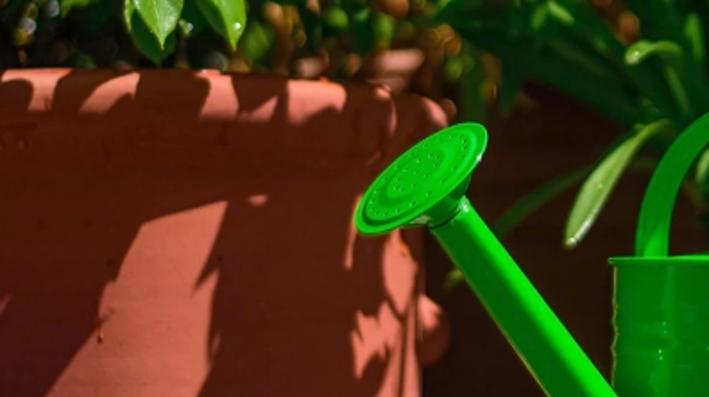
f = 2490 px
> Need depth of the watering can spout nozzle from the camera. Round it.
101 centimeters
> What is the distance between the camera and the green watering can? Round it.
101 centimeters
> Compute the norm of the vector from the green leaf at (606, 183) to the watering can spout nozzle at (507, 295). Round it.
19 centimeters
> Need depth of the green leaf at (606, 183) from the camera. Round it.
119 centimeters
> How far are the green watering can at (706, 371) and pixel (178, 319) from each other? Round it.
23 centimeters
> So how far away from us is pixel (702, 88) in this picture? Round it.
125 centimeters
